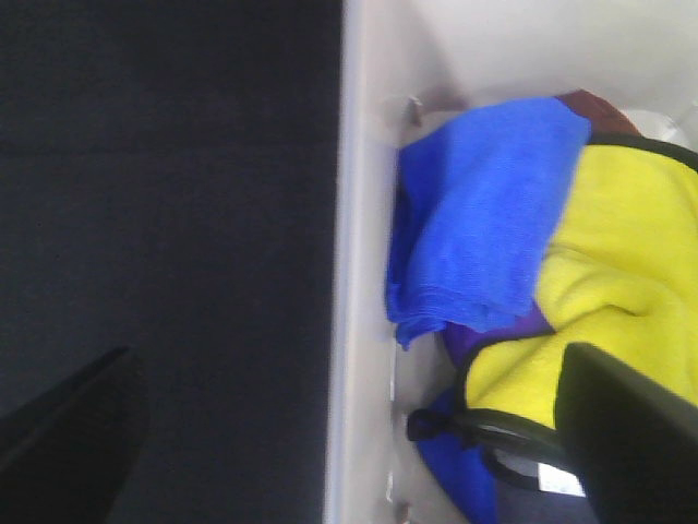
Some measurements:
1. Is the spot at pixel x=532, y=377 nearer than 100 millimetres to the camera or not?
No
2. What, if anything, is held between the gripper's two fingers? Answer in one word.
Nothing
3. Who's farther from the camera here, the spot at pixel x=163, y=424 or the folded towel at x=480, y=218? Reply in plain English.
That would be the spot at pixel x=163, y=424.
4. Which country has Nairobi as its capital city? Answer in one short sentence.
Nairobi is the capital of Kenya.
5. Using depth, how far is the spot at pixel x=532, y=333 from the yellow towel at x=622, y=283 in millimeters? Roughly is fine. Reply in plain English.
The distance is about 58 millimetres.
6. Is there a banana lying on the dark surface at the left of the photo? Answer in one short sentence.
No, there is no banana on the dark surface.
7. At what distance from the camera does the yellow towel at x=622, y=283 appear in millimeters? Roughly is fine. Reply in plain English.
It's roughly 315 millimetres from the lens.
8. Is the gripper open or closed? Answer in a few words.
It is open.
